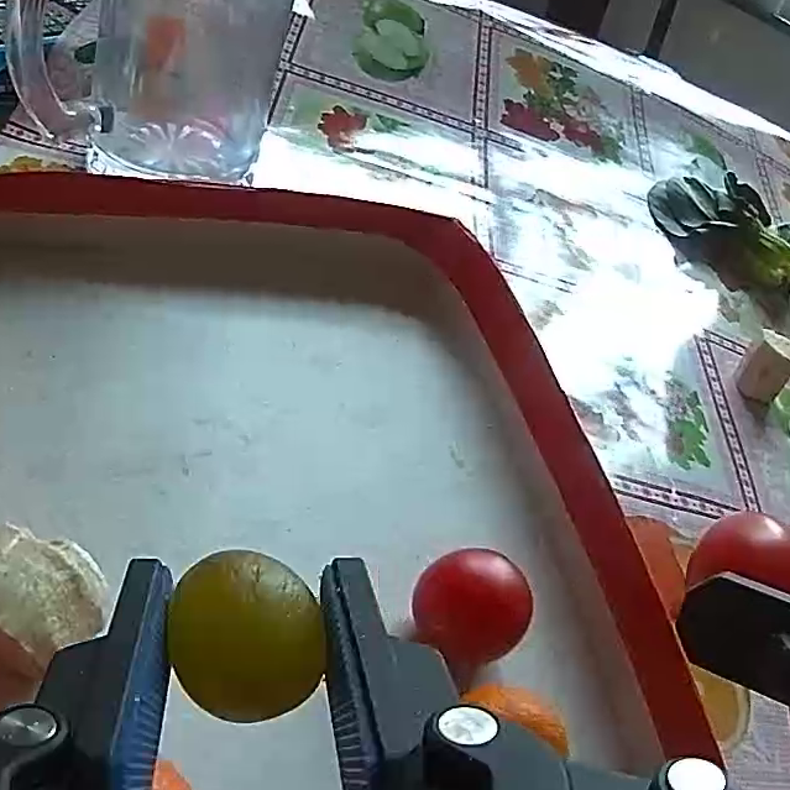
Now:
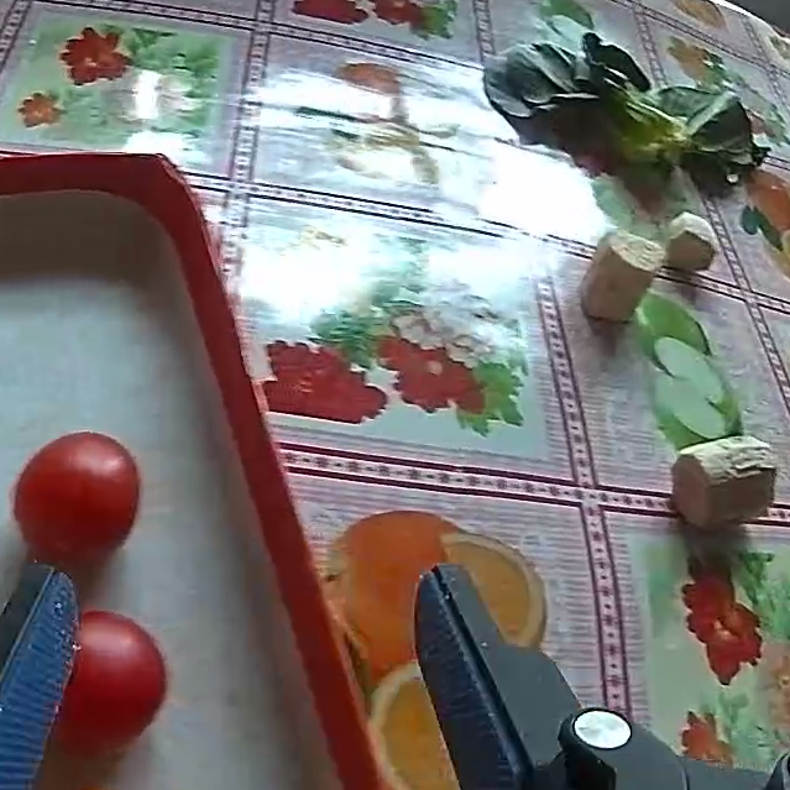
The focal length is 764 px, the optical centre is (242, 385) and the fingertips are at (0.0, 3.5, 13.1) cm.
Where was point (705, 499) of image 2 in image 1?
out of view
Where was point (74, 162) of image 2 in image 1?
[382, 211]
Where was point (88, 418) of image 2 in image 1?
[410, 415]
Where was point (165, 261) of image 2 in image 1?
[453, 305]
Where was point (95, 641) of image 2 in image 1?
[484, 569]
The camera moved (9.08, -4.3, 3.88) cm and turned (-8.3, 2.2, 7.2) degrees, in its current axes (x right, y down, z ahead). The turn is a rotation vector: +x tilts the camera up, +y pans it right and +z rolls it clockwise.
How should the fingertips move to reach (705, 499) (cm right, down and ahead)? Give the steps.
Same point in image 1: out of view, so can't triangulate
Estimated depth ≈ 21.3 cm
Right of the camera ≈ 15.1 cm
Down from the camera ≈ 3.7 cm
From the fingertips = (right, down, depth) − fingertips = (15.1, 3.7, 21.3) − (0.0, 3.5, 13.1) = (15.1, 0.2, 8.2) cm
Would closing now pinch that exact spot? no
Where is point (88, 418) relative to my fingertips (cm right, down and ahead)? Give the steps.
Same point in image 1: (410, 415)
Lens distortion: small
Without the rotation = (410, 415) rotated by (8.3, -2.2, -7.2) degrees = (376, 285)
Shift in x = 376 − 88 = 288 px
Pixels from centre = 376 − 242 = 134 px
Depth = (focal length × move right − pixels from centre × move ahead) ÷ shift = (764 × 9.08 − 134 × 3.88) ÷ 288 = (6937.12 − 519.92) ÷ 288 = 6417.2 ÷ 288 = 22.3 cm
Right of the camera = (x − centre x) × depth ÷ focal length = (88 − 242) × 22.3 ÷ 764 = -4.5 cm
Down from the camera = (y − centre y) × depth ÷ focal length = (418 − 385) × 22.3 ÷ 764 = 1.0 cm
From the fingertips = (right, down, depth) − fingertips = (-4.5, 1.0, 22.3) − (0.0, 3.5, 13.1) = (-4.5, -2.5, 9.2) cm
Would closing now pinch that exact spot? no
